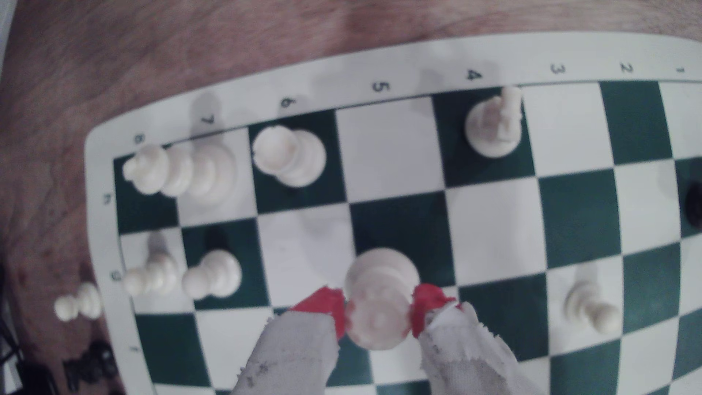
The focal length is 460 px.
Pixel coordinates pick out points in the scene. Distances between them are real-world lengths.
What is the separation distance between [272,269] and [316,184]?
0.039m

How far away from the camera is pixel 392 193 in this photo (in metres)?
0.173

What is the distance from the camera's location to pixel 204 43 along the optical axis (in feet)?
0.590

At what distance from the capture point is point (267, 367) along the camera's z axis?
0.274ft

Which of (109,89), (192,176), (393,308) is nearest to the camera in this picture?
(393,308)

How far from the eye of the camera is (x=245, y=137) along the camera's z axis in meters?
0.178

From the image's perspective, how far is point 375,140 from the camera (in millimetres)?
173

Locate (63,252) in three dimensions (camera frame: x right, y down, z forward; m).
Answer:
(-0.167, 0.025, 0.190)

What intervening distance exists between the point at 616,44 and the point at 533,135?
0.066m

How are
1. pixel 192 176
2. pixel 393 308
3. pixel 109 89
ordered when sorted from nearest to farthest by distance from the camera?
pixel 393 308 < pixel 192 176 < pixel 109 89

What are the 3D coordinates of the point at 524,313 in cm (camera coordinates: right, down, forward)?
(6.3, 4.3, 16.9)

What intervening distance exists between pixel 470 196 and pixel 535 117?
4.2cm

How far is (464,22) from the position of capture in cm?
17.0

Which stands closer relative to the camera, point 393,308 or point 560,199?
point 393,308

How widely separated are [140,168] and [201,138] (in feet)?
0.199

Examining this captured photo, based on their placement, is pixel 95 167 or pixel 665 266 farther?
pixel 95 167

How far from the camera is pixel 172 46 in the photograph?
18.1 centimetres

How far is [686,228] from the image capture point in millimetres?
160

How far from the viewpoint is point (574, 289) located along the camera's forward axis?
16.6 cm

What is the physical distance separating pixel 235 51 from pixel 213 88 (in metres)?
0.019

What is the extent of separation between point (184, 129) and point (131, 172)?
6.6 cm

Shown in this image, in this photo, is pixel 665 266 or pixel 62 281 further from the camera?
pixel 62 281

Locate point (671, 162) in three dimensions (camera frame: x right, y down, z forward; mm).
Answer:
(139, -20, 161)
